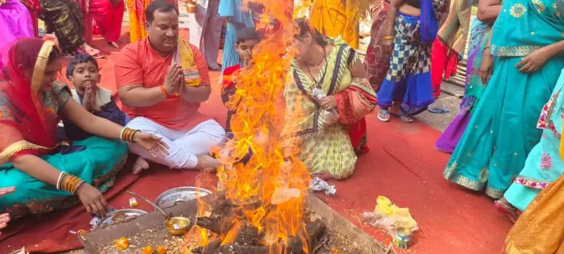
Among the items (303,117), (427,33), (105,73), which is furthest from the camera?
(105,73)

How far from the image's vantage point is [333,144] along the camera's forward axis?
4516 mm

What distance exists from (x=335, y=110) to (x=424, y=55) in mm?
1955

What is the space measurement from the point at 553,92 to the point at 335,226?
5.69 feet

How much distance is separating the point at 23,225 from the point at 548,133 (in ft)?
12.4

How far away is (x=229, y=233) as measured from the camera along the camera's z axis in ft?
9.71

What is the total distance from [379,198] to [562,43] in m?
1.84

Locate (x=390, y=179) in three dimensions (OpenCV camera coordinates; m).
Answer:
(1.07, 0.51, 4.46)

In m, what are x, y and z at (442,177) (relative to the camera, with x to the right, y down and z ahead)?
(1.60, 0.51, 4.53)

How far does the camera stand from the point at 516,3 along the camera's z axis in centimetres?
360

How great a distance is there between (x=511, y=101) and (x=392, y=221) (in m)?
1.44

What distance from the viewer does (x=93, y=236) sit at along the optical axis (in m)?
2.92

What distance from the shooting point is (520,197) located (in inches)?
128

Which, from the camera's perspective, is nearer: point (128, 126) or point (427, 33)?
point (128, 126)

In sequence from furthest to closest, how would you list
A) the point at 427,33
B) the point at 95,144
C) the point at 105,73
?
1. the point at 105,73
2. the point at 427,33
3. the point at 95,144

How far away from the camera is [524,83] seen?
368cm

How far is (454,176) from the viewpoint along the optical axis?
4267 mm

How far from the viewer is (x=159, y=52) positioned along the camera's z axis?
14.0 ft

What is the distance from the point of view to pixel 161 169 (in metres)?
4.34

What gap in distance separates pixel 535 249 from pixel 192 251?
6.80 feet

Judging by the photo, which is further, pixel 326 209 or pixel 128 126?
pixel 128 126

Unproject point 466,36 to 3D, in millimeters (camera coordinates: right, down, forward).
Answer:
(2444, -1194, 5993)

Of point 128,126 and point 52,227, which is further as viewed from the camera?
point 128,126
